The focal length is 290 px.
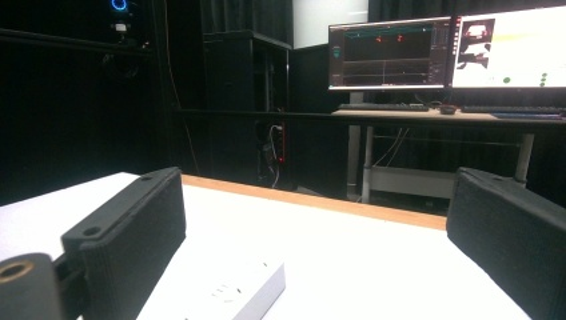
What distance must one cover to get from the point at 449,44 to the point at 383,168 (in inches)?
29.78

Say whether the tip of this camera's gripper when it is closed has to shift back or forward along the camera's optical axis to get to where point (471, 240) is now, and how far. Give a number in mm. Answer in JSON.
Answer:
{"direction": "back", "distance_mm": 29}

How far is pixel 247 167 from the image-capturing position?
5.942 feet

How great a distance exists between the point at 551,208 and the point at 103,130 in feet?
4.901

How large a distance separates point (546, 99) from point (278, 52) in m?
1.613

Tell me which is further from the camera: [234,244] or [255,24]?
[255,24]

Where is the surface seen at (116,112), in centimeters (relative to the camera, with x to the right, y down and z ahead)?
(-76.8, -21.8, 133.6)

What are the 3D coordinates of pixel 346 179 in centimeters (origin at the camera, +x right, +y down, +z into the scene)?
(48.7, 15.0, 222.2)

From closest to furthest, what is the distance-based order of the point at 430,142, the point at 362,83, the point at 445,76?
the point at 445,76 → the point at 362,83 → the point at 430,142

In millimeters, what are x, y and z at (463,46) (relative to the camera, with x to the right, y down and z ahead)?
(911, -573, 1447)

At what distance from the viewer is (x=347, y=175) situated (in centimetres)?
221.7

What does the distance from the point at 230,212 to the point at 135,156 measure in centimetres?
117.4

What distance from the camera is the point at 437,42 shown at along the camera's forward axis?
58.75 inches

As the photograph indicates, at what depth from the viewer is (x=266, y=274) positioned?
26.9cm

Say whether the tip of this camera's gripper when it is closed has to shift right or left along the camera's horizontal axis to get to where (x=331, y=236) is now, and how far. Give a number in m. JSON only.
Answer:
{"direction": "right", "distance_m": 0.058}

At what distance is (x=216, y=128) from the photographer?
1.797 m

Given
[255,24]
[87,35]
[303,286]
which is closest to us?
[303,286]

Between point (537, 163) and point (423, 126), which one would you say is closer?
point (423, 126)

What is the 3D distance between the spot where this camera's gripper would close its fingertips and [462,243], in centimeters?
5.5

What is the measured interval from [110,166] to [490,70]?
1.880 m

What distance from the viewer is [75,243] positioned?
0.055m

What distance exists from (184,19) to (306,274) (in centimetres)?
172.4

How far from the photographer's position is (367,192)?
1.832 m

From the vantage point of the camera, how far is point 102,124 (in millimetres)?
1275

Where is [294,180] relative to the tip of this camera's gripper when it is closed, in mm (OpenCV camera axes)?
(89, 168, 2314)

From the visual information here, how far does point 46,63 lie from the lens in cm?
105.9

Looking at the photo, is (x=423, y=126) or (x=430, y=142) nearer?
(x=423, y=126)
